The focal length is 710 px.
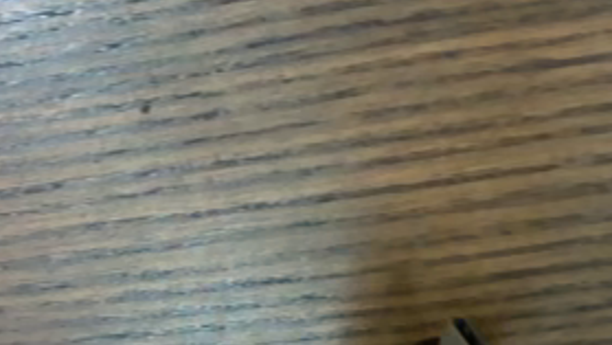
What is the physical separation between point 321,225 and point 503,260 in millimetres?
22

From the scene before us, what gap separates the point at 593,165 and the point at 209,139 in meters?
0.043

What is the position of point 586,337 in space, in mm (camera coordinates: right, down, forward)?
(34, 20, 82)

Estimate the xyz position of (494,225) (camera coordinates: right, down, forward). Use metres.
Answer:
(0.022, 0.006, 0.079)

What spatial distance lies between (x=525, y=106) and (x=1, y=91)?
58 millimetres

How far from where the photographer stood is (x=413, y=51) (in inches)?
2.87

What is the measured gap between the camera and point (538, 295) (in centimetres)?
8.1

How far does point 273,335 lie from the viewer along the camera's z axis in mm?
92

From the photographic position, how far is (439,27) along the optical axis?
0.234 feet

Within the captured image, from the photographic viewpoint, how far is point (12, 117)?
0.284ft

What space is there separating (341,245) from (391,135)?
0.050 ft

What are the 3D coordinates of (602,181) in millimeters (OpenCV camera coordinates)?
(32, 1, 74)

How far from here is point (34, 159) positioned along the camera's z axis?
8.8 centimetres

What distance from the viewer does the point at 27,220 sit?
0.092 meters

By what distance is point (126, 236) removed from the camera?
9.0 cm

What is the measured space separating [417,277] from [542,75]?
0.028 metres

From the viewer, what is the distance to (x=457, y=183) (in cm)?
7.8
